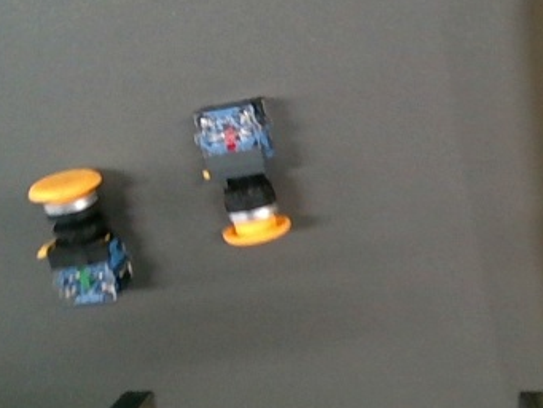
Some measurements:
What is the distance between the camera and the point at (347, 153) in centimetres? 35.9 centimetres
Based on this photo, what's the distance between the point at (484, 0) and the point at (351, 337) in centimetres? 22.2 centimetres
From this vantage point, how far off is the point at (540, 381) in centimetres? 38.7 centimetres
The point at (341, 48) — depth in centimetres? 34.0 centimetres
With the point at (507, 7) as zero, what's the depth of the point at (351, 337) in centimetres? 8.4 centimetres
I need to know which is nearer the camera, the point at (484, 0) or the point at (217, 404). the point at (484, 0)
How far is it from the point at (540, 381) over to the point at (341, 48) in centimetres? 25.1 centimetres
